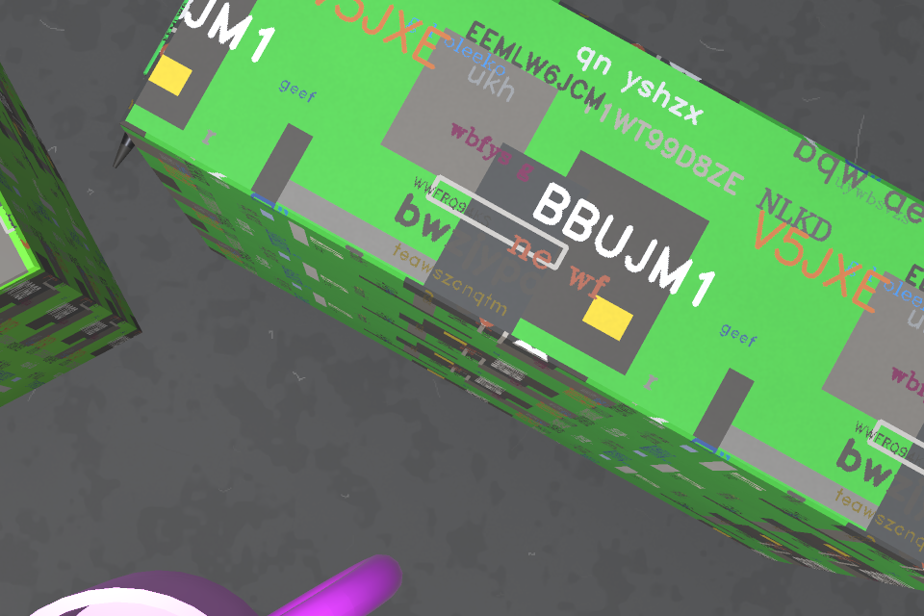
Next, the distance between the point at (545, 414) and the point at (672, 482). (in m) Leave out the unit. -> 0.032
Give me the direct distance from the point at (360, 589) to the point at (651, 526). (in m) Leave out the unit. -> 0.112
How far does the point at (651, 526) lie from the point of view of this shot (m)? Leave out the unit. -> 0.655
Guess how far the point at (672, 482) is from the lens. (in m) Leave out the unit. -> 0.560
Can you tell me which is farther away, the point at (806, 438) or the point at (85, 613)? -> point at (85, 613)
